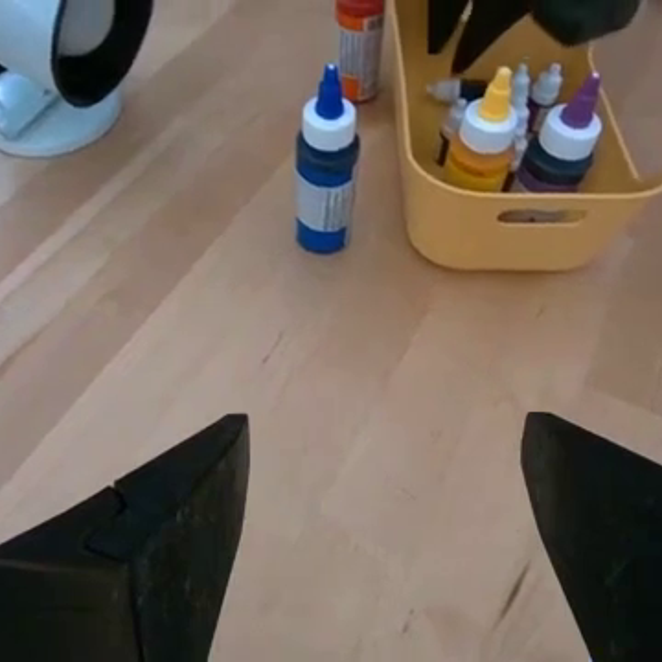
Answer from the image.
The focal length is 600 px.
Right now, the orange-yellow bottle is 25 cm from the gripper tips.
